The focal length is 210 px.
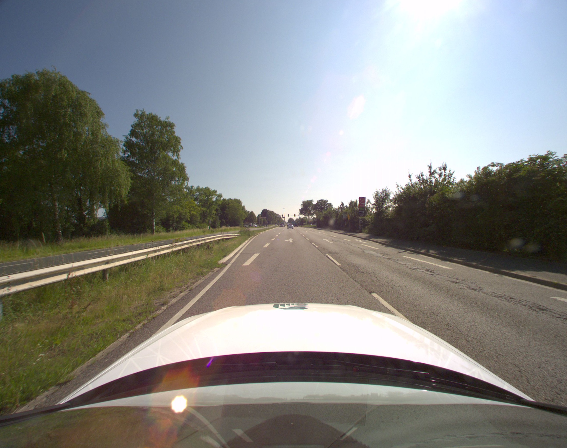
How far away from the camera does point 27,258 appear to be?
14.7m

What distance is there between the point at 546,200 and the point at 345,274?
8.70 m

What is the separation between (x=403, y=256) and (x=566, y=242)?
529cm

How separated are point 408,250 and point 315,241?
707 cm

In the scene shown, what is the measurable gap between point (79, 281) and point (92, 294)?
0.36m

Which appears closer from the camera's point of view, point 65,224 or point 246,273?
point 246,273

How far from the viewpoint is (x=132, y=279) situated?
538 centimetres

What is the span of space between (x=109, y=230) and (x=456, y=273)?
44399 mm

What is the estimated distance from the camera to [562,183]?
8.03 m

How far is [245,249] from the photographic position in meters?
13.4

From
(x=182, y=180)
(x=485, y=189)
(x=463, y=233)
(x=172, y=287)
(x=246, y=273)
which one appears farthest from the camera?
(x=182, y=180)

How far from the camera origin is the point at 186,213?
180 feet

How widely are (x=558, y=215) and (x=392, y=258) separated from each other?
5.82 m

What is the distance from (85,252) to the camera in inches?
679

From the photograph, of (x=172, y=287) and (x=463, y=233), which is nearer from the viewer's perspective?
(x=172, y=287)

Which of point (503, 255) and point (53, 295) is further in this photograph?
point (503, 255)

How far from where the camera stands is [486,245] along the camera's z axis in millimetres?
10497

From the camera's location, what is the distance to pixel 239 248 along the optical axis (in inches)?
530

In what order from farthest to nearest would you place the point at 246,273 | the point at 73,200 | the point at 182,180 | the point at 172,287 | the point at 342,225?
the point at 342,225, the point at 182,180, the point at 73,200, the point at 246,273, the point at 172,287

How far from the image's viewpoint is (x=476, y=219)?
11.1 metres

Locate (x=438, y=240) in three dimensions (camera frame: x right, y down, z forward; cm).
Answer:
(1024, 116, 1440)

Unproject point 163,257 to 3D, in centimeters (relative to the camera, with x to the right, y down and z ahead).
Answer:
(-444, 124, 760)

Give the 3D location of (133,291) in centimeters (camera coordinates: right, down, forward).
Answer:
(-356, 157, 492)
